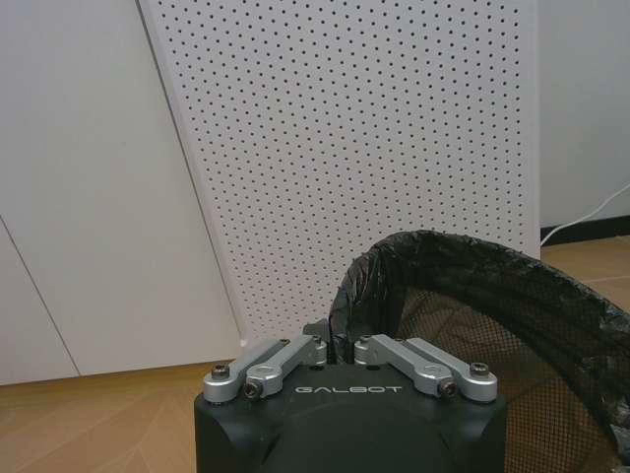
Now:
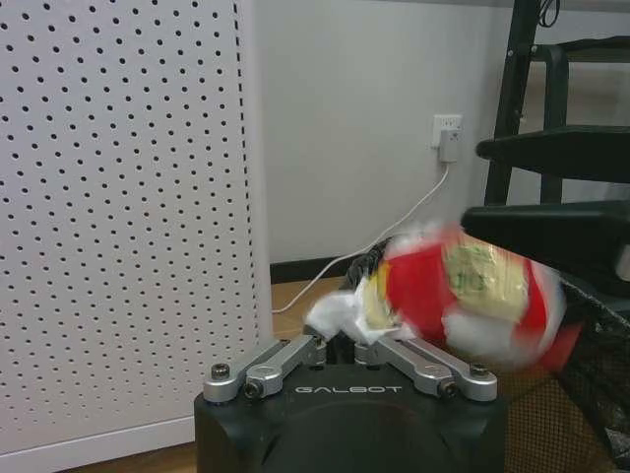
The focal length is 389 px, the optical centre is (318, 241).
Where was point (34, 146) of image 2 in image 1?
[401, 153]
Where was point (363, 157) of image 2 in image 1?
[584, 127]
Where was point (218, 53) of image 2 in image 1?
[515, 75]
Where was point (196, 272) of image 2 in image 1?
[492, 228]
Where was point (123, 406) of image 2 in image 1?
hidden
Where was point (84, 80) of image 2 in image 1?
[431, 109]
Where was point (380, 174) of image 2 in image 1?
[602, 142]
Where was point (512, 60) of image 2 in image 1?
out of view
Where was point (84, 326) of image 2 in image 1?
hidden
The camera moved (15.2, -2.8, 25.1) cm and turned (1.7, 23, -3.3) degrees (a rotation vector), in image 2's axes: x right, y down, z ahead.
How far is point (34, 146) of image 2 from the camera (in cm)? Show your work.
In image 1: (401, 153)
Lens distortion: small
With the camera's turn undone = (401, 153) rotated by (-1.7, -23, 3.3) degrees = (247, 166)
Shift in x = 247 - 34 = 213 px
Pixels from centre = 247 - 318 = -71 px
Depth = (focal length * move right - pixels from centre * move ahead) / shift = (389 * 15.2 - (-71) * 25.1) / 213 = (5912.8 - (-1782.1)) / 213 = 7694.9 / 213 = 36.1 cm
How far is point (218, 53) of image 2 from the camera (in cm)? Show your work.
In image 1: (515, 75)
Lens distortion: small
With the camera's turn undone = (515, 75) rotated by (-1.7, -23, 3.3) degrees = (351, 112)
Shift in x = 351 - 218 = 133 px
Pixels from centre = 351 - 318 = 33 px
Depth = (focal length * move right - pixels from centre * move ahead) / shift = (389 * 15.2 - 33 * 25.1) / 133 = (5912.8 - 828.3) / 133 = 5084.5 / 133 = 38.2 cm
